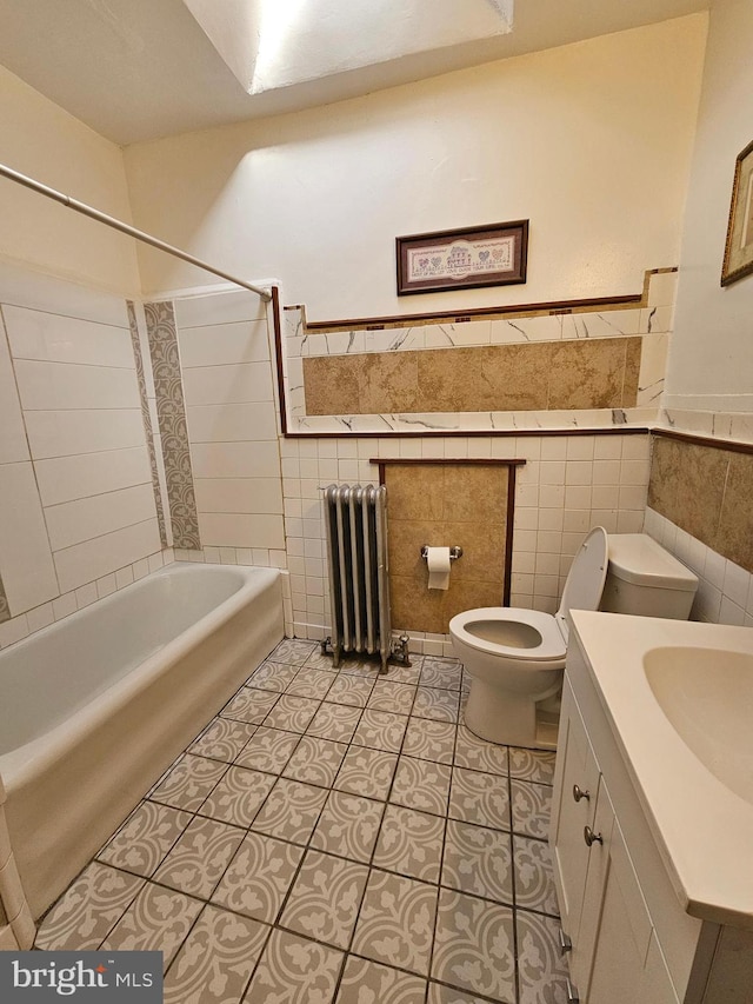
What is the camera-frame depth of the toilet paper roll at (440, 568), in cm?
186.7
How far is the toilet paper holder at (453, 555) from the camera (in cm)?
191.6
